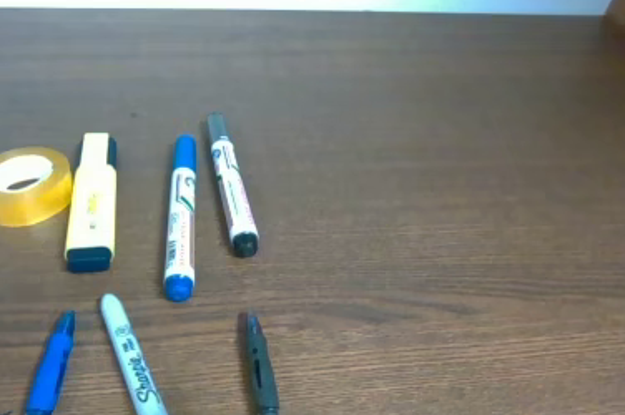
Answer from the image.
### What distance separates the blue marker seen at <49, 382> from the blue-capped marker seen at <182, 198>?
13.3 cm.

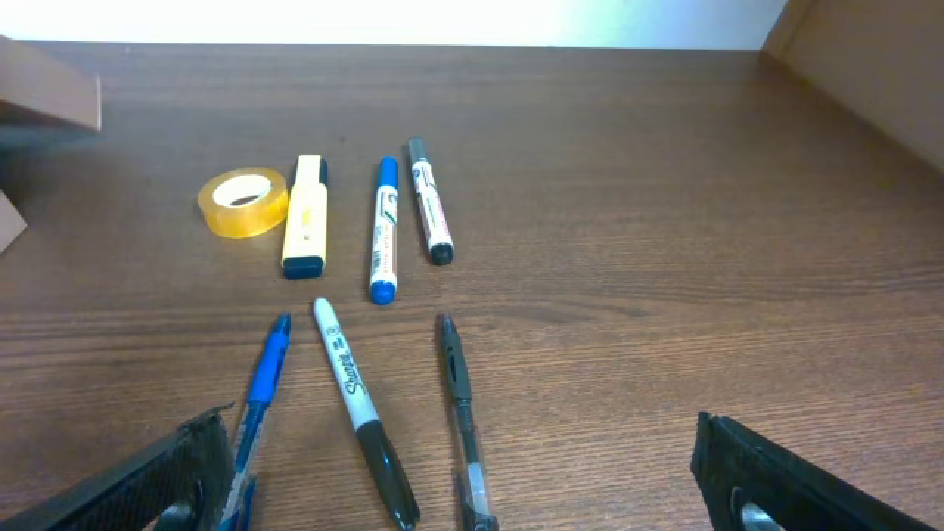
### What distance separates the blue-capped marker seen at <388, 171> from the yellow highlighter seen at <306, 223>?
8.0 cm.

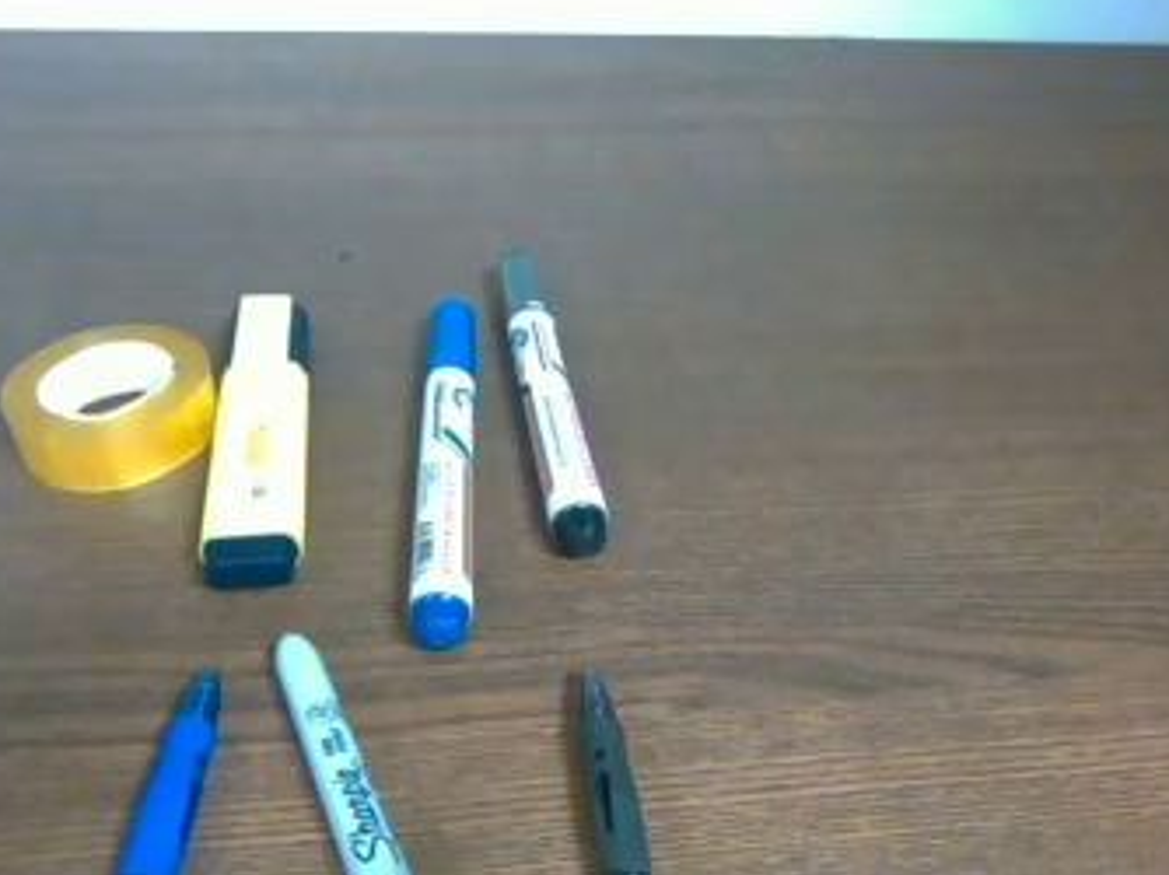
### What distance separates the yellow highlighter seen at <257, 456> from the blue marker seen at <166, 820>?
10.9 cm.

